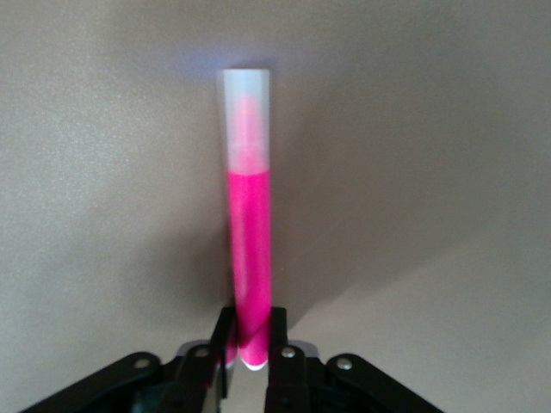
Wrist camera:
1. will need to grip the magenta pen, how wide is it
Approximately 1.6 cm.
2. How far is the magenta pen from where the picture was taken?
Approximately 11.3 cm.
